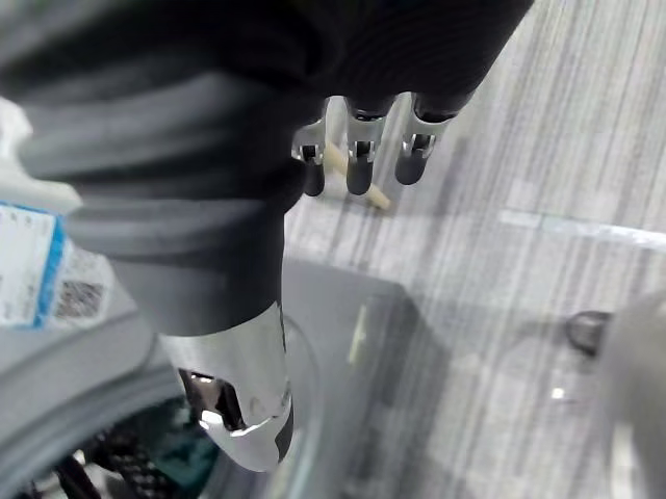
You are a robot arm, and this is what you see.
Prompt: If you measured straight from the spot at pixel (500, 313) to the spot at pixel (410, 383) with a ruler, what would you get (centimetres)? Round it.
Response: 20 cm

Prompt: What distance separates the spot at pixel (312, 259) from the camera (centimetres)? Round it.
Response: 73 cm

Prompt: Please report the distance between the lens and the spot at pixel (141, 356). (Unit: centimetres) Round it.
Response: 20 cm

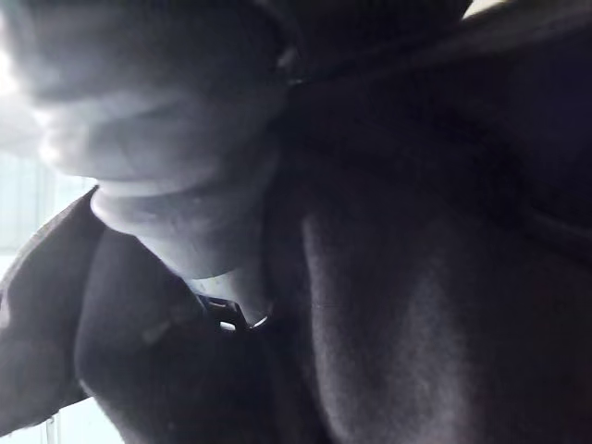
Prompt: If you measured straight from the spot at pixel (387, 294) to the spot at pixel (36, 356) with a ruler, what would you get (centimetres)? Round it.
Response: 10 cm

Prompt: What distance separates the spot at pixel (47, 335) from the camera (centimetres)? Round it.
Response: 8 cm

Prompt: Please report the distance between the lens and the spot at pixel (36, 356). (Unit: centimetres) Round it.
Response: 8 cm

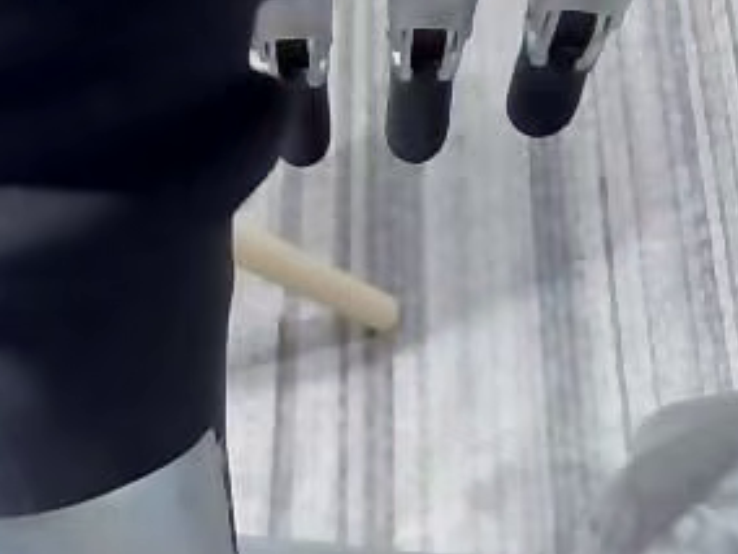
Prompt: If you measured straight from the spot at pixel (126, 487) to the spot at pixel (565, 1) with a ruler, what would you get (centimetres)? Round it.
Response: 12 cm

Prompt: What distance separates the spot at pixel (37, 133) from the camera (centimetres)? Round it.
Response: 5 cm

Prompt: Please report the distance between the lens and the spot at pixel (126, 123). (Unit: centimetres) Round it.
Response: 5 cm

